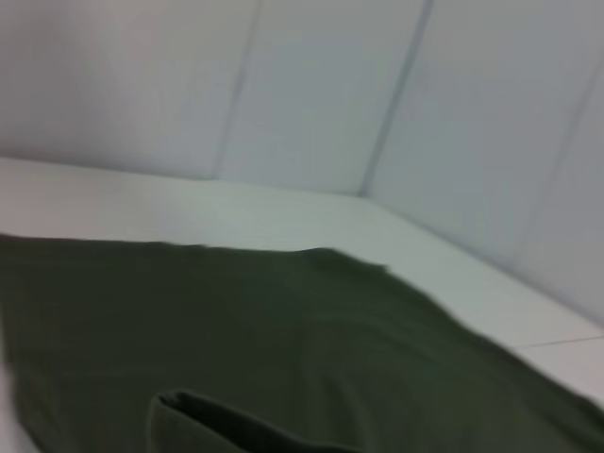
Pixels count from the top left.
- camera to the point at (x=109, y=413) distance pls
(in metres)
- ~0.38 m.
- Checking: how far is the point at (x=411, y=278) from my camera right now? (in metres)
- ~0.84 m.
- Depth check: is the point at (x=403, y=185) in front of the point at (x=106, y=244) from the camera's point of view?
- No.
